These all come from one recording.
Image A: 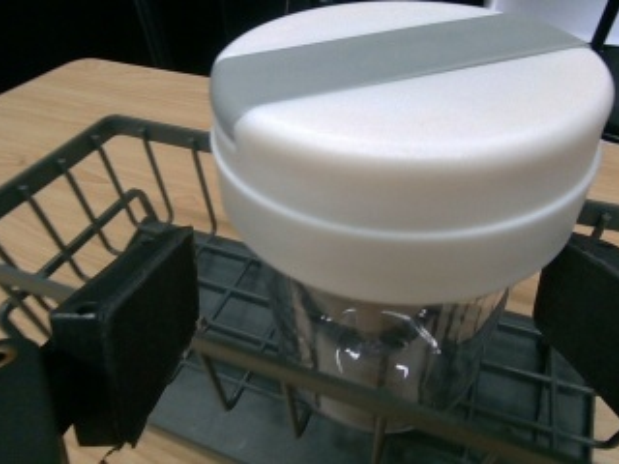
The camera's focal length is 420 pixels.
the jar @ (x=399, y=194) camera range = 6.4 cm.
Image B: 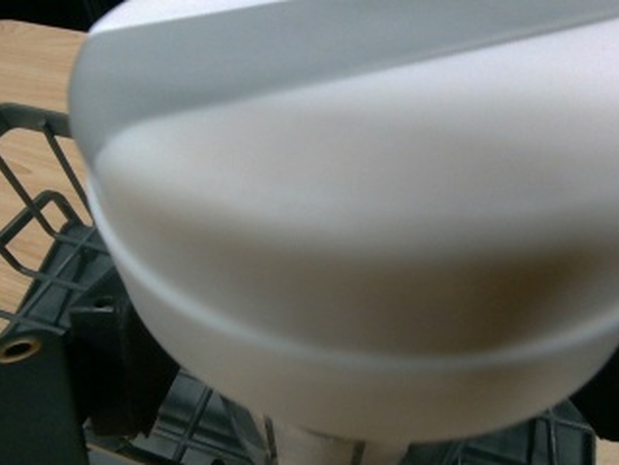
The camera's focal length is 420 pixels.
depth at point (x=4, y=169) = 15.6 cm.
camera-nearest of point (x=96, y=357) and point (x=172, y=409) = Point (x=96, y=357).
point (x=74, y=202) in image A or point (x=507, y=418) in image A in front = Point (x=507, y=418) in image A.
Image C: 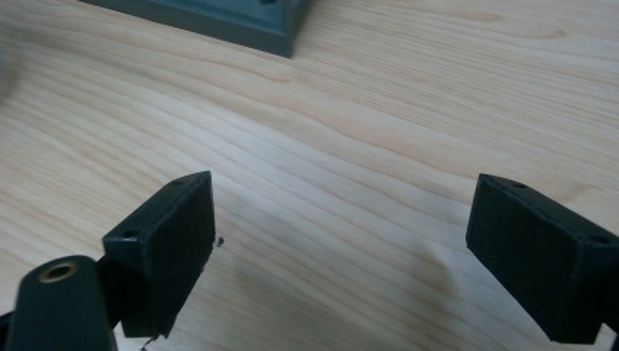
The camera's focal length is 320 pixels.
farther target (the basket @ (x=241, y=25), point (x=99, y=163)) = The basket @ (x=241, y=25).
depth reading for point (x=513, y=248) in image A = 7.0 cm.
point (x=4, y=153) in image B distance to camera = 29.7 cm.
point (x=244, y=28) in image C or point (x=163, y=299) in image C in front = Point (x=163, y=299) in image C.
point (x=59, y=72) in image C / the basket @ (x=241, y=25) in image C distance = 9.9 cm.
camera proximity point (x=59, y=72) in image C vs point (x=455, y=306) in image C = Point (x=455, y=306) in image C.
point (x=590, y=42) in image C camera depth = 16.7 cm.
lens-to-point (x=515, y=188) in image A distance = 6.4 cm.
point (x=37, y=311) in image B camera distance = 17.9 cm.
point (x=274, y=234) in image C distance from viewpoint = 11.8 cm.
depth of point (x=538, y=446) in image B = 14.8 cm.
